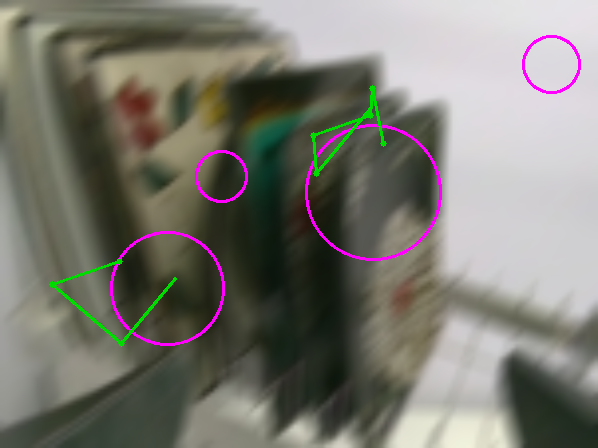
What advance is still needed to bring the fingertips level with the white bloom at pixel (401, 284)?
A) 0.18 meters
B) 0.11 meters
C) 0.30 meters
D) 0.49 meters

A

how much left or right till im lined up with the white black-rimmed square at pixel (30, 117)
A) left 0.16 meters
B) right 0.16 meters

A

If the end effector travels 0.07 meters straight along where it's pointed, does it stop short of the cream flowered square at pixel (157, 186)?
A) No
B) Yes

B

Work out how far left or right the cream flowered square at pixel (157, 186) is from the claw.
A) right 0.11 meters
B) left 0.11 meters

B

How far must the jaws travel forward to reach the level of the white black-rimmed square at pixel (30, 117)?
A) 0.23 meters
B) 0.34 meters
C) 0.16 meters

C

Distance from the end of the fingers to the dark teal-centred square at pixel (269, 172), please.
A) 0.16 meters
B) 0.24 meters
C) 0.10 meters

A

